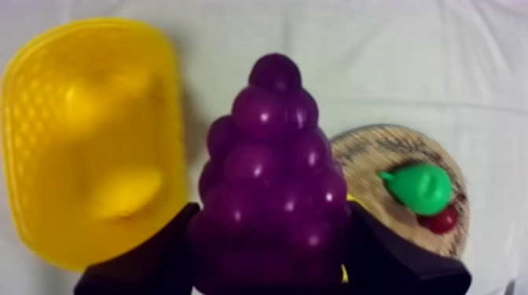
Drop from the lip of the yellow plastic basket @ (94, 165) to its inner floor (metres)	0.108
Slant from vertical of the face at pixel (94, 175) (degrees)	85
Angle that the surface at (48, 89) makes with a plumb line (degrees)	5
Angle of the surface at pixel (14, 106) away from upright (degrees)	7
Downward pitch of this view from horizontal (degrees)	83
